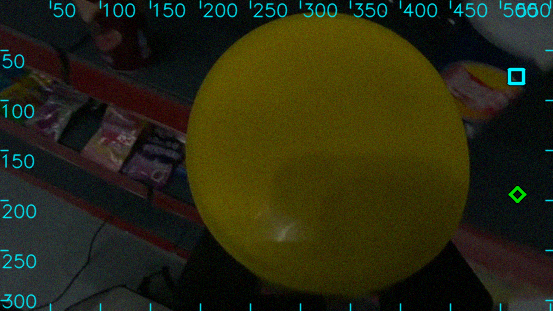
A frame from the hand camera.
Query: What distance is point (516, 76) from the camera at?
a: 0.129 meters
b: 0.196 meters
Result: b
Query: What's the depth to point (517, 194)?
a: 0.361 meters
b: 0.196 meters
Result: a
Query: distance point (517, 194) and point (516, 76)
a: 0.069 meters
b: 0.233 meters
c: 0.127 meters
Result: b
